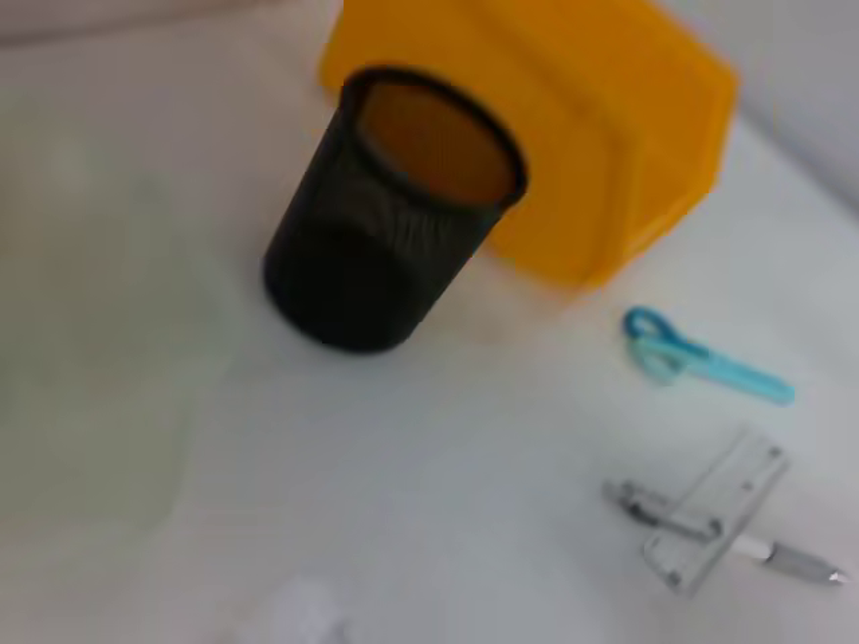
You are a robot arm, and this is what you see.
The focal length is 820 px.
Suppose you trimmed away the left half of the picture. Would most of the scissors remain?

yes

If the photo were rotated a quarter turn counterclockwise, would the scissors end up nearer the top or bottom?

top

